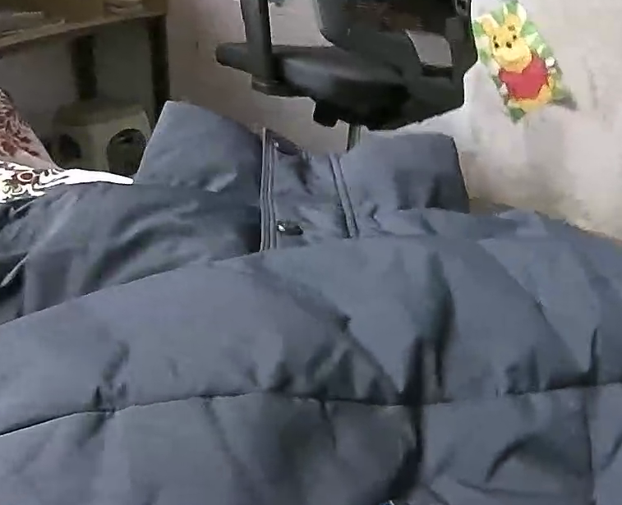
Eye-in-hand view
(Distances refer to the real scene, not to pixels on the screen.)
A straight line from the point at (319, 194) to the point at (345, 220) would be 0.04 m long.
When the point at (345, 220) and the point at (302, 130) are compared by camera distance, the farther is the point at (302, 130).
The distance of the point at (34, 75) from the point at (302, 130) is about 0.93 m.
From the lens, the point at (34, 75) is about 1.40 m away.
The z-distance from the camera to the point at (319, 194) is 0.33 m.
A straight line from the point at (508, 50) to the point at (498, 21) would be 0.10 m long.
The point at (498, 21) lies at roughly 1.55 m from the camera.
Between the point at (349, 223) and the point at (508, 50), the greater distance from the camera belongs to the point at (508, 50).
